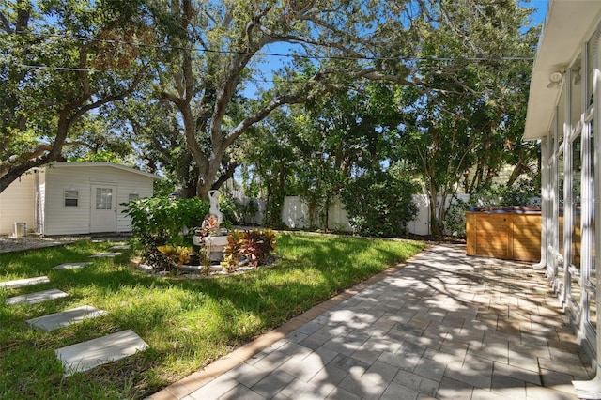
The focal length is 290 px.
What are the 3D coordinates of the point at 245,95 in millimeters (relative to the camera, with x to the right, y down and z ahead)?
(-2625, -5003, 13625)

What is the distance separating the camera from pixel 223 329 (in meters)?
2.62

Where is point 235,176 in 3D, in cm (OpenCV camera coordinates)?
(-365, -129, 1594)

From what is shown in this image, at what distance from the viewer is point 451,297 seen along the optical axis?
3.73m

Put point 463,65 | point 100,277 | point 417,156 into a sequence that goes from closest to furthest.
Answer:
point 100,277, point 463,65, point 417,156

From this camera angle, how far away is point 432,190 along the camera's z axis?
913 centimetres

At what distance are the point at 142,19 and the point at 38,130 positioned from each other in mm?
5751

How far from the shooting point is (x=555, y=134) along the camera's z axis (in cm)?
408

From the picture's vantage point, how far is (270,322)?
283 centimetres

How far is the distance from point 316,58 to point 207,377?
789 centimetres

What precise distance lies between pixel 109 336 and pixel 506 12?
795 cm

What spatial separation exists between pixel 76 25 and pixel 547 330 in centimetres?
889

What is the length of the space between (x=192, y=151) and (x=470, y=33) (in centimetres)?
776

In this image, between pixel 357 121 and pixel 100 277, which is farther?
pixel 357 121

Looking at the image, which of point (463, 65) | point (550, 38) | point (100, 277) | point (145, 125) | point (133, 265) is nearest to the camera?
point (550, 38)

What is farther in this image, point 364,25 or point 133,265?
point 364,25

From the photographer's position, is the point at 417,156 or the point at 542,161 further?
the point at 417,156

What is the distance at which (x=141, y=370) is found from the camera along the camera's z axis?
203 centimetres

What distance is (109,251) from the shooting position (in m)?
6.46

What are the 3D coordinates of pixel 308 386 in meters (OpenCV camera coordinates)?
(0.05, 1.24, 1.89)

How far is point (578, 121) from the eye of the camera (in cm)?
289

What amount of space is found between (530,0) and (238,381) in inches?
319

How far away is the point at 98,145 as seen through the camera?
40.9ft
